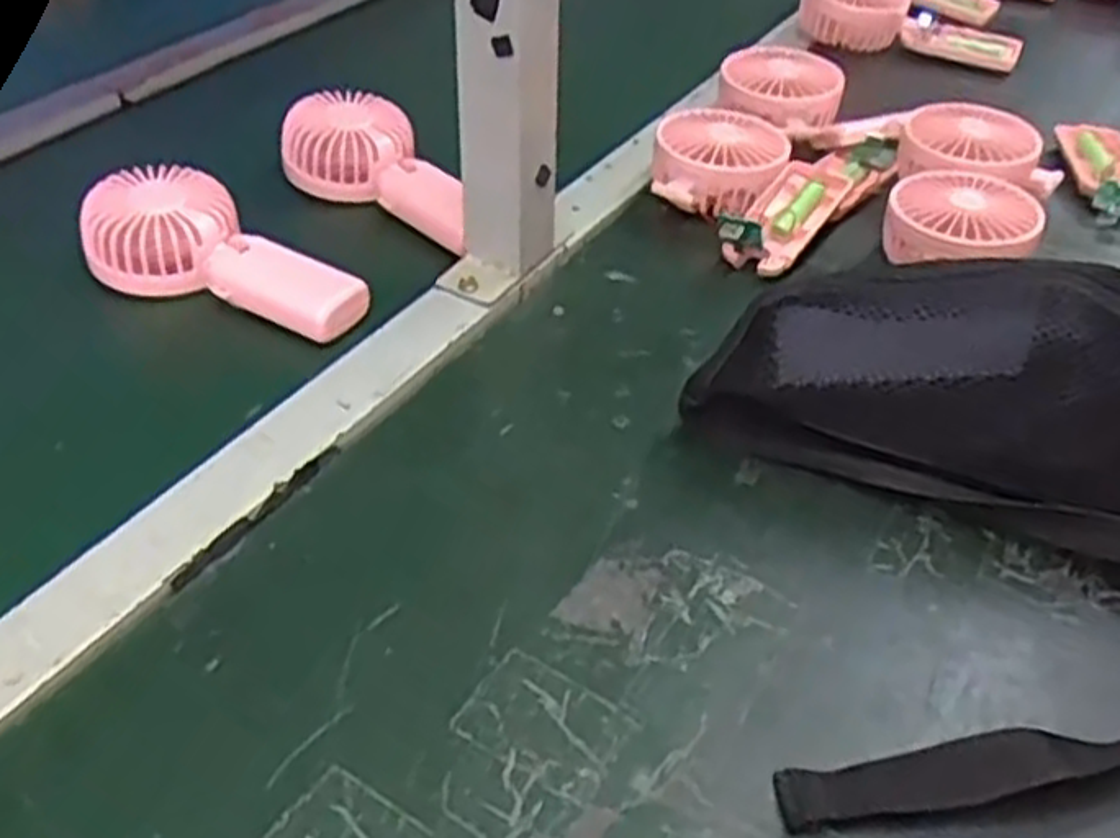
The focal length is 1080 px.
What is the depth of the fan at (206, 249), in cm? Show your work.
Edge pixels: (78, 216), (370, 291)
Physical size ≈ 17.1 cm
Size in pixels = sqrt((370 - 78)^2 + (291 - 216)^2) = 301 px
Depth = focal length * physical size / size in pixels = 1080 * 17.1 / 301 = 61.4 cm
